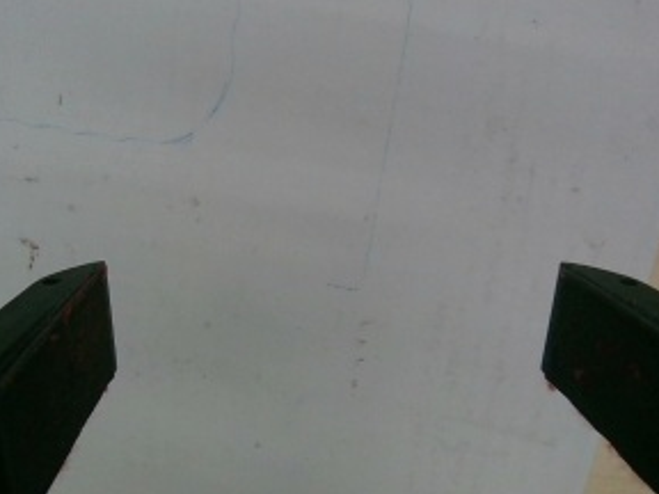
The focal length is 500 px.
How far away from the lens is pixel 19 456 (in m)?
0.06

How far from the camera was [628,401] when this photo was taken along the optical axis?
0.262 ft

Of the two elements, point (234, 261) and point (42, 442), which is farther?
point (234, 261)

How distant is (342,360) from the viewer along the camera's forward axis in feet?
0.78

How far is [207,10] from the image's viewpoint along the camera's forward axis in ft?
0.70

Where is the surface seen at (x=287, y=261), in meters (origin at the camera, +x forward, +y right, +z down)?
(0.230, -0.020, 0.007)

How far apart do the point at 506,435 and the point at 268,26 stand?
0.713ft

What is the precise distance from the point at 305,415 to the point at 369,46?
0.564 ft

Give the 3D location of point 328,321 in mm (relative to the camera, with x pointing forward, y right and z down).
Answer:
(234, -1, 35)

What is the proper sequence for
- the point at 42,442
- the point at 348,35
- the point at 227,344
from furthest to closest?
the point at 227,344 → the point at 348,35 → the point at 42,442

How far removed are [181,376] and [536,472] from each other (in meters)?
0.18

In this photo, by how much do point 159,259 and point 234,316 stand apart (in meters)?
0.04

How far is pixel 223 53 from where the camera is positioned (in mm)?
216

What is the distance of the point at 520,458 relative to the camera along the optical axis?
245 millimetres

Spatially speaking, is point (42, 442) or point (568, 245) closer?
point (42, 442)

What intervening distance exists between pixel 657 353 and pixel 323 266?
164 mm

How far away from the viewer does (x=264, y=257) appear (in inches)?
9.04

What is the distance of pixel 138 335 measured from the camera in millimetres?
235

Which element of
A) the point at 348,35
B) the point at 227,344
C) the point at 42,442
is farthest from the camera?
the point at 227,344

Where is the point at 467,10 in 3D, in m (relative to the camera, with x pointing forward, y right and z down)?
(0.214, 0.057, -0.099)

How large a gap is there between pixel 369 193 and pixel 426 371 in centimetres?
8.8

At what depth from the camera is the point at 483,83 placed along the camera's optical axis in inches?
8.63
